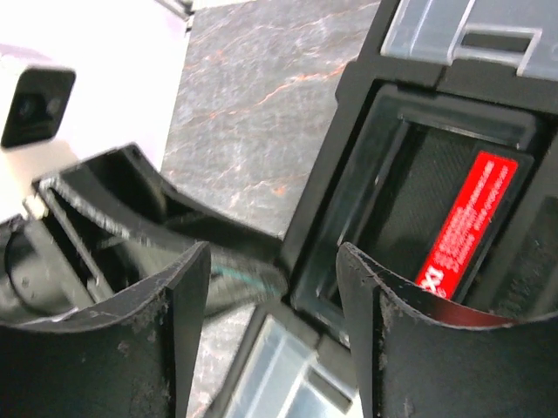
Order point [166, 26] and point [433, 54] by distance to the camera: which is closest?
point [433, 54]
Depth reading at point [506, 154] in centimetres? Just the number.
13.3
Can you tell if point [140, 190] is more than 27 centimetres away from the camera? Reply YES or NO.
NO.
Tell me which of point [15, 80] and point [241, 104] is more distant from the lens.
point [241, 104]
